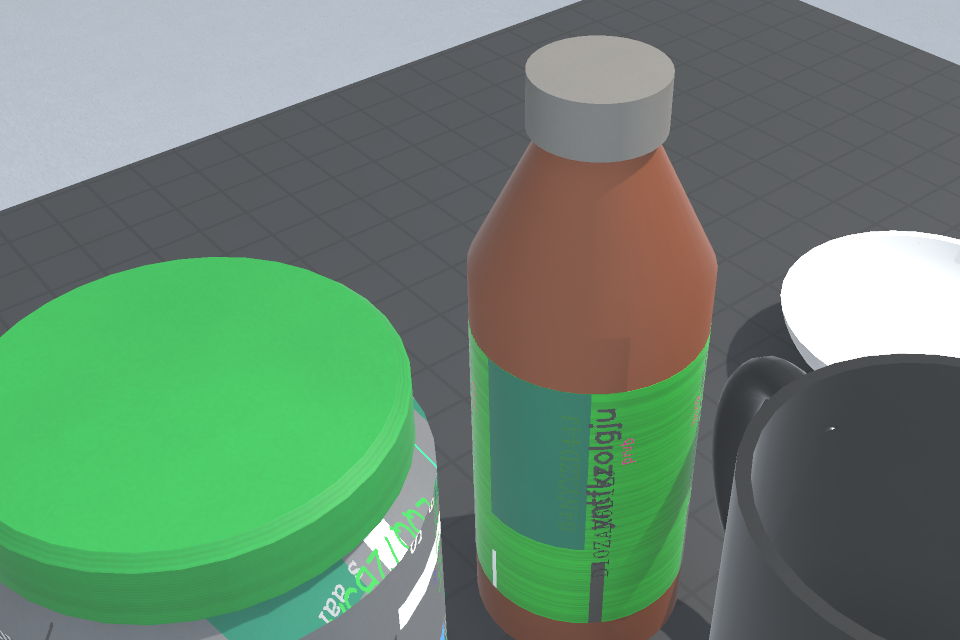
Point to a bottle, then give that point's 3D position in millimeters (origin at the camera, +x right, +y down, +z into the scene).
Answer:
[588,353], at (23, 7, 257)

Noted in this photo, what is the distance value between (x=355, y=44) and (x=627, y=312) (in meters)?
2.308

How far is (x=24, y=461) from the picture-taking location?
0.181 metres

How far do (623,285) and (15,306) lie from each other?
10.93 inches

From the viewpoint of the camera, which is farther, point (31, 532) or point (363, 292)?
point (363, 292)

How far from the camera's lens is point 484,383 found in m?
0.281

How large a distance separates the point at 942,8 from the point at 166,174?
2383mm

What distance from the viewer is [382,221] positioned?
485mm

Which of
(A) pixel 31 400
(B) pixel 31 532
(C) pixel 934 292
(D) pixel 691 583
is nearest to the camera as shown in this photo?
(B) pixel 31 532

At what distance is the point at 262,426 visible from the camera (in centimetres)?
18.6

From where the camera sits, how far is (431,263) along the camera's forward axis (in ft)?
1.517

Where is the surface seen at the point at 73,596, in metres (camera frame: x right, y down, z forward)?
(-0.057, 0.039, 0.171)

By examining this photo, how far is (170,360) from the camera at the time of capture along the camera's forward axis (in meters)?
0.198

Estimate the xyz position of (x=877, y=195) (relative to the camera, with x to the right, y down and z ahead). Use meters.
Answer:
(0.159, -0.050, 0.493)

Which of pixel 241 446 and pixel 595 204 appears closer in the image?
pixel 241 446

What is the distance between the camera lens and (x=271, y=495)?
17.4 centimetres

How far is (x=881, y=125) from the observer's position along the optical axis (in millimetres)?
536
